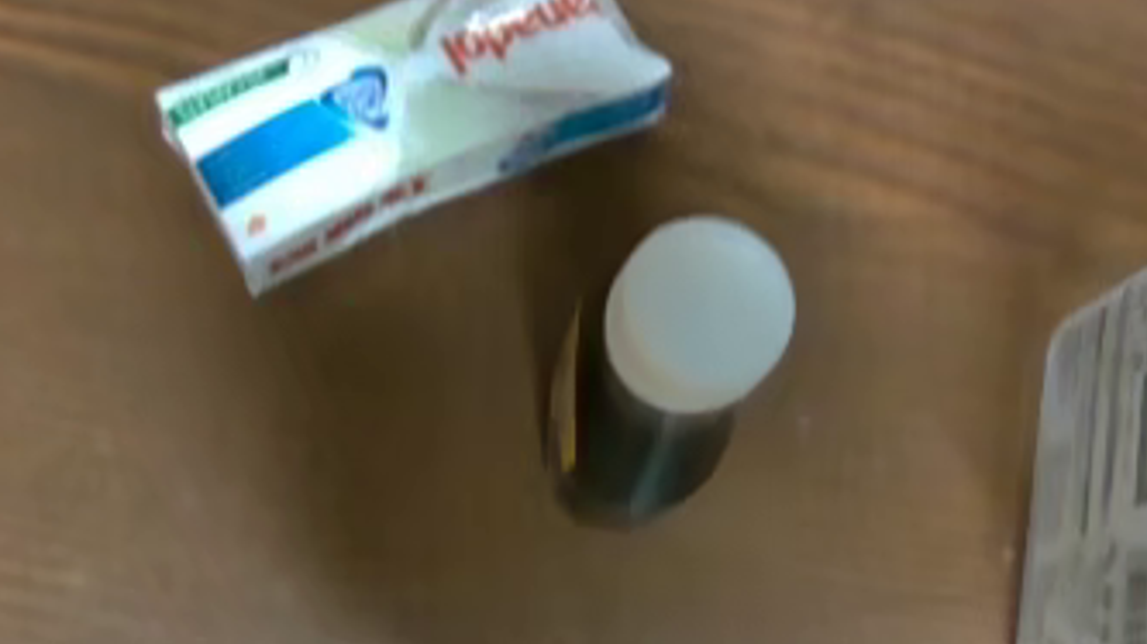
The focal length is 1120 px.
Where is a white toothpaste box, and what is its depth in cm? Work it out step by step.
Location: (411, 105)
Edge pixels: (205, 192), (620, 14)
Size in pixels = sqrt((620 - 205)^2 + (192 - 14)^2) = 452 px
Physical size: about 11.2 cm
Distance from the camera = focal length * physical size / size in pixels = 1120 * 11.2 / 452 = 27.8 cm
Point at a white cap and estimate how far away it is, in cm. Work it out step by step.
Location: (700, 301)
Edge pixels: (645, 396), (754, 233)
Size in pixels = sqrt((754 - 645)^2 + (396 - 233)^2) = 196 px
Physical size: about 3.3 cm
Distance from the camera = focal length * physical size / size in pixels = 1120 * 3.3 / 196 = 18.9 cm
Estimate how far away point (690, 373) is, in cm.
18.0
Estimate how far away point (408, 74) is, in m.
0.271
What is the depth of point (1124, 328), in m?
0.265
